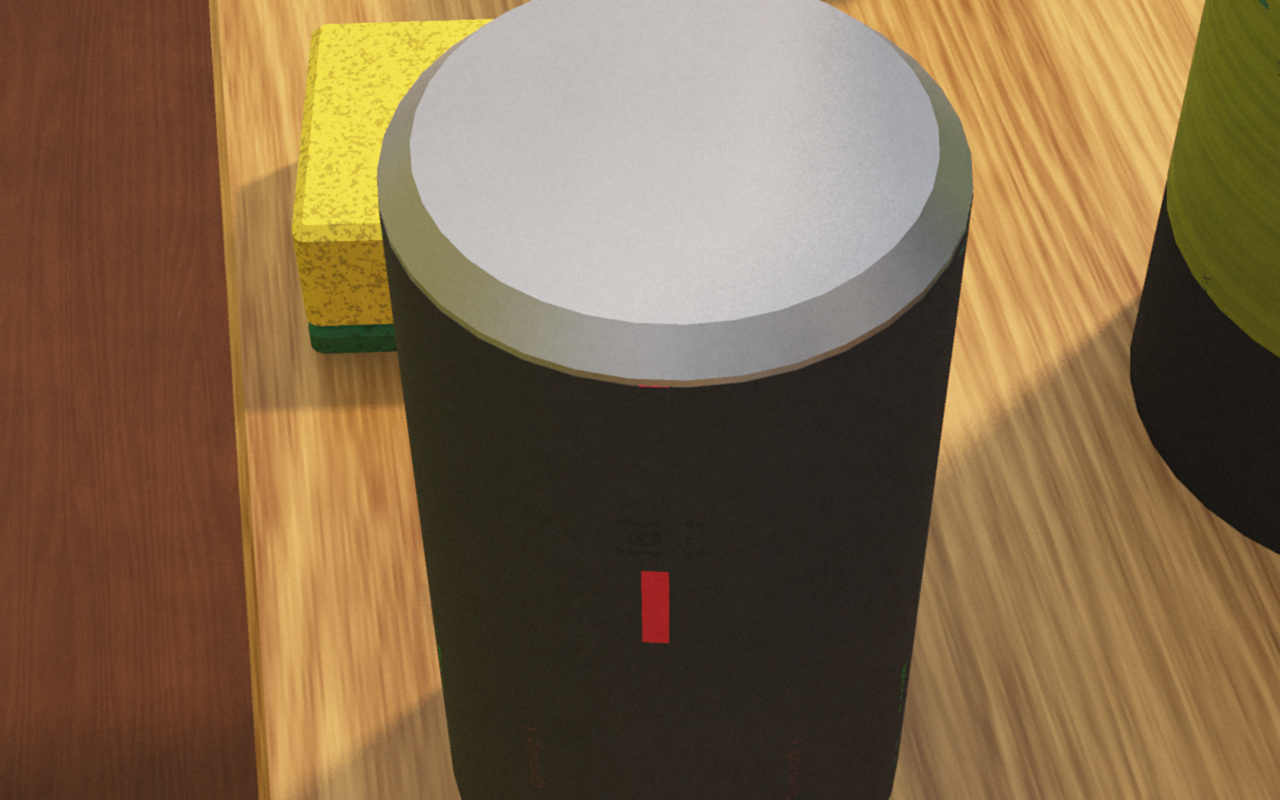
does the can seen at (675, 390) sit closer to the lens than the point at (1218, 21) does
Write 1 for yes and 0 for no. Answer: 1
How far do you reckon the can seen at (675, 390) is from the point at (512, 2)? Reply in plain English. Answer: As the crow flies, the can seen at (675, 390) to the point at (512, 2) is 24.5 centimeters.
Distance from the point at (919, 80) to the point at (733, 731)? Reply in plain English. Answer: Measured point to point, the point at (733, 731) and the point at (919, 80) are 8.2 centimeters apart.
